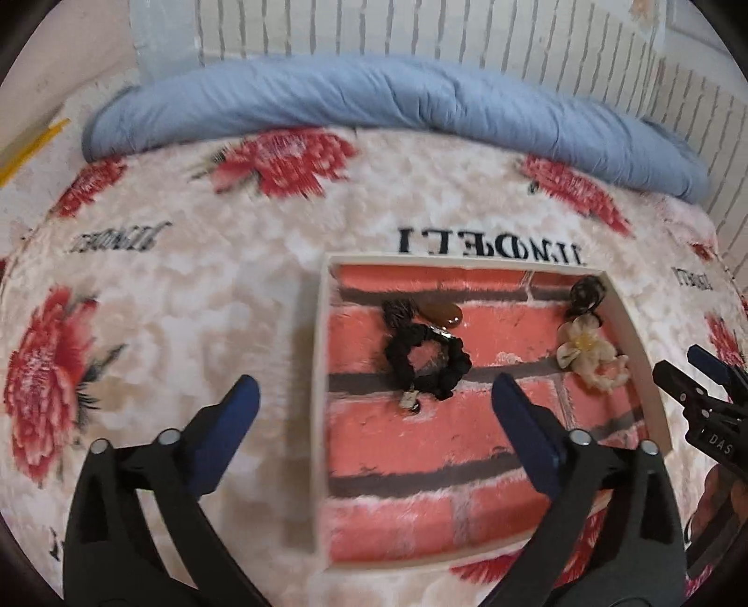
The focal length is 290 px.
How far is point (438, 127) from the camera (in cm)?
52.6
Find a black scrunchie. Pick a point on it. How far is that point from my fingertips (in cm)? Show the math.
Where the fingertips would meet: at (373, 372), depth ≈ 13.1 cm
Black scrunchie: at (440, 382), depth ≈ 20.5 cm
Forward = object depth − fingertip depth = 20.5 − 13.1 = 7.4 cm
Right of the fingertips ≈ 5.0 cm
Down from the fingertips ≈ 2.9 cm
Straight-line distance = √(forward² + right² + down²) = √(7.4² + 5.0² + 2.9²) = 9.4 cm
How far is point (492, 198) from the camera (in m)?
0.39
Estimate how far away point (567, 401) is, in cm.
20.7
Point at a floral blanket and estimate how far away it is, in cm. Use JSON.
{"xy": [167, 275], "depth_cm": 26.4}
